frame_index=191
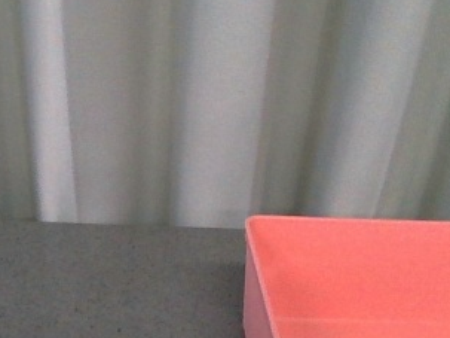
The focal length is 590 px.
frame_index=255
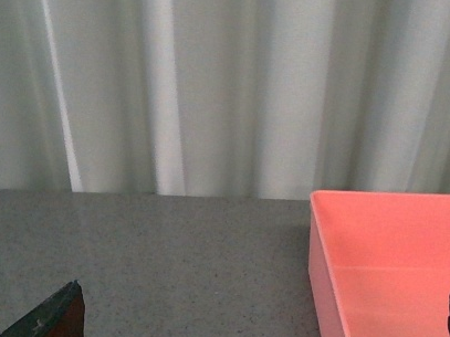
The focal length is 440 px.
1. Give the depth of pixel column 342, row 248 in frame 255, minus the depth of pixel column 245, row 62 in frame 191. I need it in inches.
-3.5 in
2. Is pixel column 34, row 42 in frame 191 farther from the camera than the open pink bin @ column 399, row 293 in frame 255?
yes
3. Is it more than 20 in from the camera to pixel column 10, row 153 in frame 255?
yes
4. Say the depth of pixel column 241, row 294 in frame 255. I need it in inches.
~19.3 in
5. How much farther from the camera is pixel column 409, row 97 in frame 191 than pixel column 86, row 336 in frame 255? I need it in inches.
8.1 in
